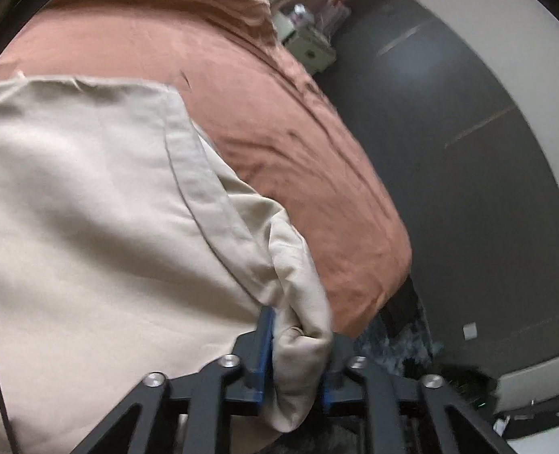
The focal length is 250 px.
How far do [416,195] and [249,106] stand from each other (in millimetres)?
1159

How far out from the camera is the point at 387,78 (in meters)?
1.141

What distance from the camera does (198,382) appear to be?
0.202 ft

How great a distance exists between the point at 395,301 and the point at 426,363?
62.8 cm

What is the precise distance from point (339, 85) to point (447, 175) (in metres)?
0.841

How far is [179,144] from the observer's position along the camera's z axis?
6.79 inches

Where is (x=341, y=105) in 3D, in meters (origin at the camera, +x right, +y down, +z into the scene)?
(0.366, -0.758, 1.365)

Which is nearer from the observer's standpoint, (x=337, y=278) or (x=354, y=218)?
(x=337, y=278)

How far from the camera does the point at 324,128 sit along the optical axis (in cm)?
52.5

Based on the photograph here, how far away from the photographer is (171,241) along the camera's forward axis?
13.7 cm

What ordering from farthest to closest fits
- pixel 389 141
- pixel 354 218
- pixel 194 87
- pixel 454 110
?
pixel 389 141, pixel 454 110, pixel 354 218, pixel 194 87

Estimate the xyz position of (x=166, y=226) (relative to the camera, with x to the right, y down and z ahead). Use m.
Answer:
(-0.069, -0.001, 0.141)

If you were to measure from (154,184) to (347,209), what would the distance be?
1.120 ft

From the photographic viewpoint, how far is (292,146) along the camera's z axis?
398 mm

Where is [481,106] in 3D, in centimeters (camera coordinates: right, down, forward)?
(102.5, -66.4, 85.0)

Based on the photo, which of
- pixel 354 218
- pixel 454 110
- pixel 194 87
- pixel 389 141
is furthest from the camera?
pixel 389 141

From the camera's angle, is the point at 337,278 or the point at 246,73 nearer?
the point at 337,278

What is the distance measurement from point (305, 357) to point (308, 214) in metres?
0.273

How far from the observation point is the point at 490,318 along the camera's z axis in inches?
39.90

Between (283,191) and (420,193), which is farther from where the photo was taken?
(420,193)

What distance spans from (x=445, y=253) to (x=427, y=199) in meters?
0.330

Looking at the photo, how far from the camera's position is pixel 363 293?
36.9 cm

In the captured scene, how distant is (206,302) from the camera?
0.436 feet
